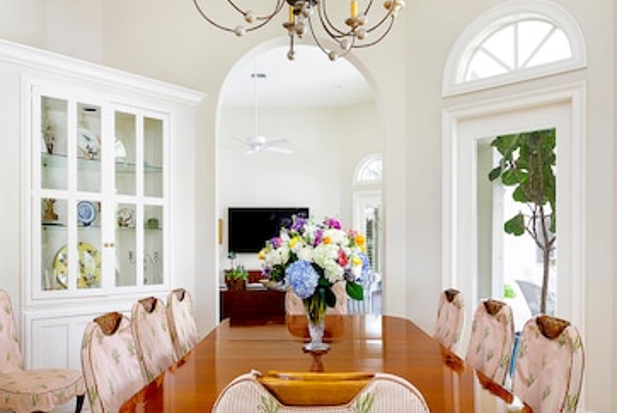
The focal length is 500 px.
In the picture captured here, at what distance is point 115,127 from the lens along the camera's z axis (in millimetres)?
3610

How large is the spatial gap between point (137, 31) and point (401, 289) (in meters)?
3.02

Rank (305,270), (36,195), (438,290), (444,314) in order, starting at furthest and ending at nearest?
(438,290) → (36,195) → (444,314) → (305,270)

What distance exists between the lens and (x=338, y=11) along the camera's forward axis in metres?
4.27

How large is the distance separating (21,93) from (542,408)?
334 centimetres

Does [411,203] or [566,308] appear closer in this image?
[566,308]

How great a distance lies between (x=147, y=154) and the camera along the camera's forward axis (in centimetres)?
380

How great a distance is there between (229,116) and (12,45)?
5.42m

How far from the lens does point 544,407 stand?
4.96 feet

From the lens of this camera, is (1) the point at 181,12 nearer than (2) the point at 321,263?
No

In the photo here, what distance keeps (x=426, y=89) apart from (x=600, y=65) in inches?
47.5

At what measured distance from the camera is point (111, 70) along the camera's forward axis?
350 cm

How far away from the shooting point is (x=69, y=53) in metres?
3.95

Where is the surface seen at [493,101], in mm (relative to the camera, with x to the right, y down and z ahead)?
(1322, -733, 3666)

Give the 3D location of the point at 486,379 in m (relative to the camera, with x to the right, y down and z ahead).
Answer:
(0.63, 0.62, 1.71)

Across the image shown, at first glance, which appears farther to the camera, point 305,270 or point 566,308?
point 566,308

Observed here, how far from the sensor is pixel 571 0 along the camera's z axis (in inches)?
135

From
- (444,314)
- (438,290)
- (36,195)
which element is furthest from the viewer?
(438,290)

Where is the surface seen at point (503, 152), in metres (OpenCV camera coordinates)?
(1.43, -0.38, 3.73)

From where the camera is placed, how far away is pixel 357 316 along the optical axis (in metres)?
3.31

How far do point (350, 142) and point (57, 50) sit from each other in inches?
206

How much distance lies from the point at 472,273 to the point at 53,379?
9.71 feet

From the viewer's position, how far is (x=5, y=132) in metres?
3.14
